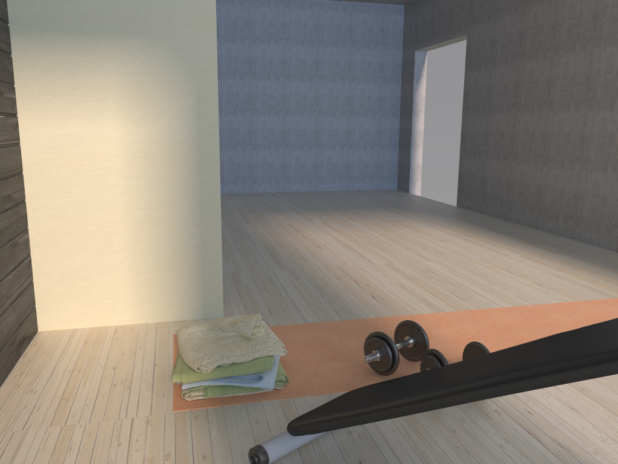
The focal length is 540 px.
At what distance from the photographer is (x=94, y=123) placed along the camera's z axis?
2.45 meters

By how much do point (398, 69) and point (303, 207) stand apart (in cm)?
307

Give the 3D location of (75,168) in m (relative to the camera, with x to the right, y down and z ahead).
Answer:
(-1.07, -0.29, 2.47)

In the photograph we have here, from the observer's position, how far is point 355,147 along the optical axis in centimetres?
823

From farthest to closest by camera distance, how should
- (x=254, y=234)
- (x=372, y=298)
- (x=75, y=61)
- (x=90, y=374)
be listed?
(x=254, y=234), (x=372, y=298), (x=75, y=61), (x=90, y=374)

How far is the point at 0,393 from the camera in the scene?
1.97 m

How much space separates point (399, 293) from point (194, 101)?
5.27ft

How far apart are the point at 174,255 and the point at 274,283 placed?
0.88 m

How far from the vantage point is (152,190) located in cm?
257

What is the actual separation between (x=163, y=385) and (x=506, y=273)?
249 centimetres

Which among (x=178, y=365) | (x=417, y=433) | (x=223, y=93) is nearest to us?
(x=417, y=433)

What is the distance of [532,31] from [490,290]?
318 centimetres

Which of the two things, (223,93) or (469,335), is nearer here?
(469,335)

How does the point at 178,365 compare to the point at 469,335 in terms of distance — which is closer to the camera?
the point at 178,365

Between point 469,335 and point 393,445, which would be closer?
point 393,445

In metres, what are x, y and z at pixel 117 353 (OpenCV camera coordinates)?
(-0.83, 0.53, 2.32)

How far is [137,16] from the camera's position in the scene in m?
2.41

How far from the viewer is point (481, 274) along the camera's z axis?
362 centimetres

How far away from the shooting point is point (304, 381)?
2.07 m

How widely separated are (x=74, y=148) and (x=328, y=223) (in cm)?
332

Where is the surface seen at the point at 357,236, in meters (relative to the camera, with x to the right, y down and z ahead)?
(0.44, 0.04, 4.84)

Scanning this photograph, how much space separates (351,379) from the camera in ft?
6.86

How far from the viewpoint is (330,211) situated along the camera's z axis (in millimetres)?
6245
